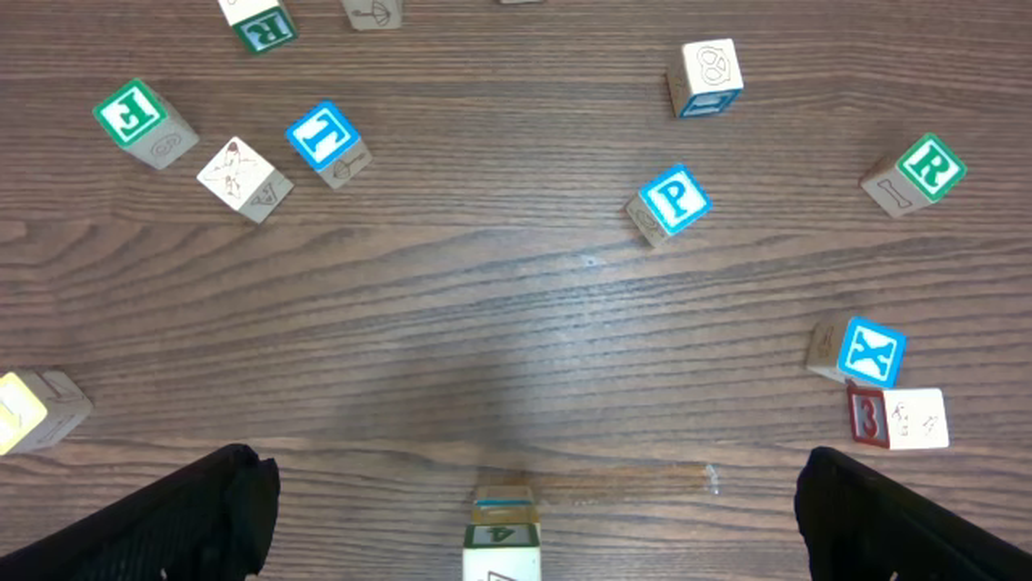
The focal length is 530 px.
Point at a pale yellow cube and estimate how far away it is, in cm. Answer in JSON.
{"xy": [33, 409], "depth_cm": 25.5}
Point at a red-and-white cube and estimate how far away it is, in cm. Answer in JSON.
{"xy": [902, 418], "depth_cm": 26.5}
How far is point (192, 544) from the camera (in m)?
0.076
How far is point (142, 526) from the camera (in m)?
0.066
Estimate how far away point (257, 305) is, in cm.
29.5
